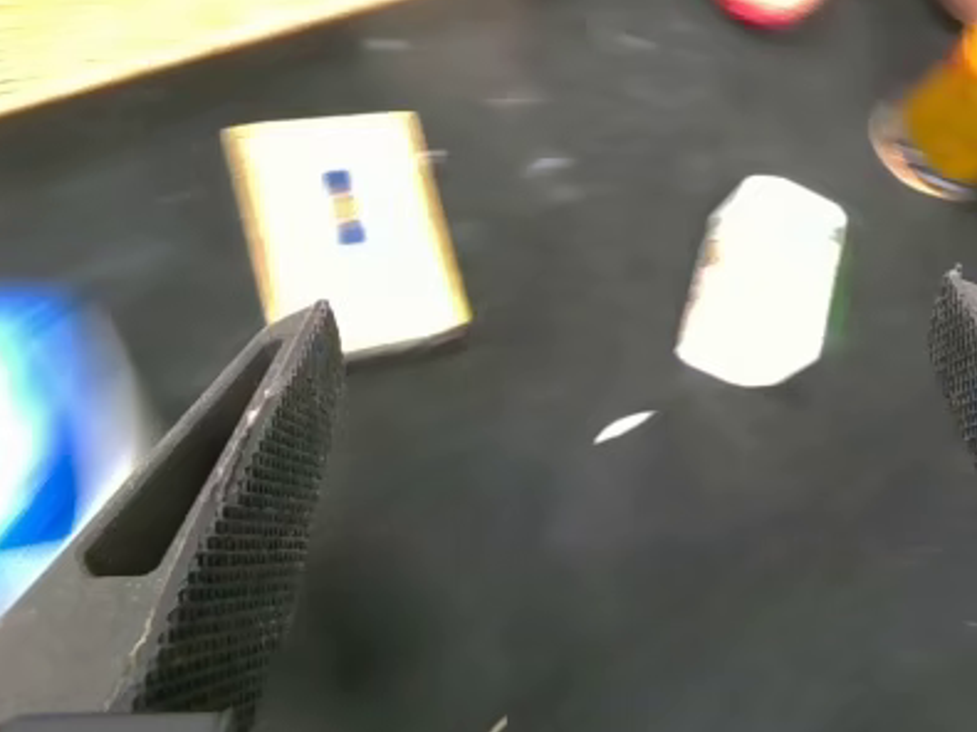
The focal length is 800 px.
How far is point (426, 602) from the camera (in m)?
0.281
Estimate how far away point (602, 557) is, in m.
0.307
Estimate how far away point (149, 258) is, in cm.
29.2
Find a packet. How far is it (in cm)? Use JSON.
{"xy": [767, 275], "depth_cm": 33.1}
